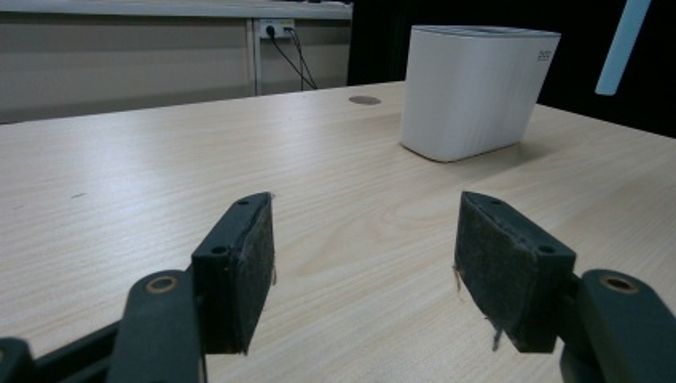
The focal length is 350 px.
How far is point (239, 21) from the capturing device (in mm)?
1414

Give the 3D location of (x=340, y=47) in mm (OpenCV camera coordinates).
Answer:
(10, -708, 1691)

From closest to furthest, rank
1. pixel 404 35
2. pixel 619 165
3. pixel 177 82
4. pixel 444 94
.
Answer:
1. pixel 444 94
2. pixel 619 165
3. pixel 404 35
4. pixel 177 82

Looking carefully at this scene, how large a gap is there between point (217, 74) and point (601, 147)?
1423 millimetres

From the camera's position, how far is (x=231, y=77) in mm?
1509

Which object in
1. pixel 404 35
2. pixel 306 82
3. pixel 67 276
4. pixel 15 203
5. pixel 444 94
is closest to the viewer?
pixel 67 276

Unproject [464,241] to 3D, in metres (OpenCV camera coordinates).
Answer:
(0.035, 0.014, 0.095)

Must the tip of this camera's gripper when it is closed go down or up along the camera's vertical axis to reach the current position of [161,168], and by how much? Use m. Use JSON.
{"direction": "up", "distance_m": 0.027}

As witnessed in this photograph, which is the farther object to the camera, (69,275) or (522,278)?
(69,275)

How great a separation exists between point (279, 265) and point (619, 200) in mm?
280

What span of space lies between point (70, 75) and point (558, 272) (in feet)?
5.120

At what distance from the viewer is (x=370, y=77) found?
1389 mm

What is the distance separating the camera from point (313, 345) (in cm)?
14.8

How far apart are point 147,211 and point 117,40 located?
1.323m

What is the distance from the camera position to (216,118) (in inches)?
15.62

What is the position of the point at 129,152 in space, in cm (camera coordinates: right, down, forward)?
(-18.4, -3.5, 30.4)

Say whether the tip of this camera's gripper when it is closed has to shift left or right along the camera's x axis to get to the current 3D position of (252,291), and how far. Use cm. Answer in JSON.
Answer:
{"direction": "left", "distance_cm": 2.9}

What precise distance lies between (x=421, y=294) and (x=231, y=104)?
36.9cm

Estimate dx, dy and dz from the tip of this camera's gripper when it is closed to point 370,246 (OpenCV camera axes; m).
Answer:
(0.010, 0.026, 0.095)

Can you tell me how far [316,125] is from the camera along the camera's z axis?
0.395 m

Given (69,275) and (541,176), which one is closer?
(69,275)

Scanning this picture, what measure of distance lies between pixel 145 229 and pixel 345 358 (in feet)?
0.476

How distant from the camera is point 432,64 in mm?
291

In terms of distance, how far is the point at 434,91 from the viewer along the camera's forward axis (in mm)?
298

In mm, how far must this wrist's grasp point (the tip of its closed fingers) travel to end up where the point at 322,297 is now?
75

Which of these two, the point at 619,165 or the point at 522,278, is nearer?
the point at 522,278

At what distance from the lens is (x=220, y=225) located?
3.18 inches
